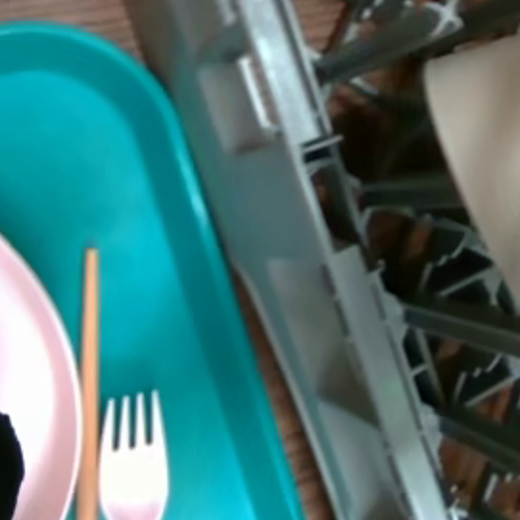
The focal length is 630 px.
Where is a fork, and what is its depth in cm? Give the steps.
Pixel: (131, 461)
Edges: (98, 480), (167, 480)
Apparent span = 167 - 98 = 69 px
Actual span ~ 2.5 cm
Distance from the camera = focal length * actual span / apparent span = 630 * 2.5 / 69 = 22.8 cm
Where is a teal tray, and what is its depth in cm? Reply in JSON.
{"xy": [12, 110], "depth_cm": 22.1}
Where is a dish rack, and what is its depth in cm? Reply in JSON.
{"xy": [463, 434], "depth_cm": 25.4}
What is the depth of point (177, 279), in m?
0.244
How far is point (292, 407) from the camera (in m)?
0.261
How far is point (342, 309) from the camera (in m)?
0.166
